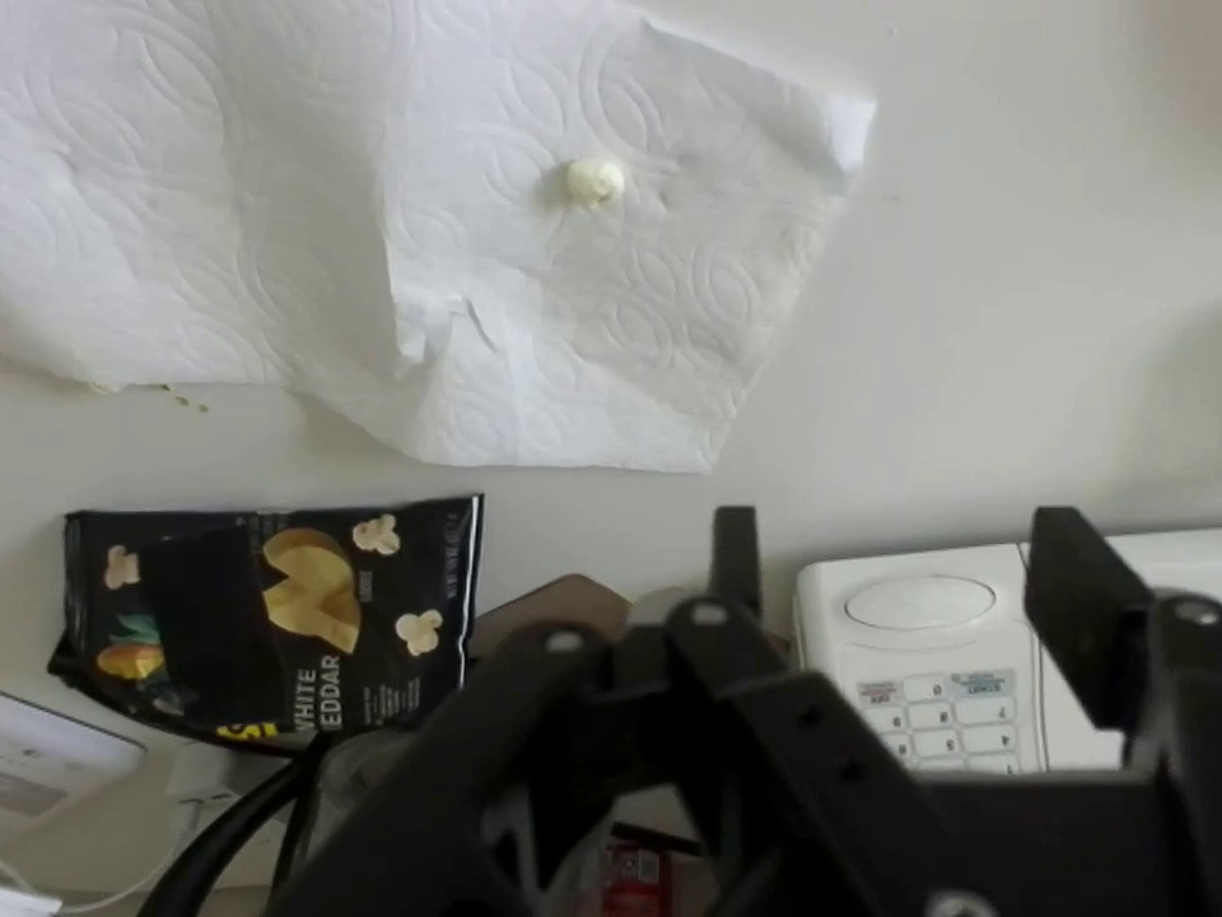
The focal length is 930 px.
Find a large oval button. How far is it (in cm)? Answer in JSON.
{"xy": [919, 603], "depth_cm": 40.4}
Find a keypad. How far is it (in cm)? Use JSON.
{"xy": [937, 721], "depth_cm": 37.3}
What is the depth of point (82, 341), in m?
0.34
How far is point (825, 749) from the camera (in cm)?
9.1
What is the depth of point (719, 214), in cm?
31.3
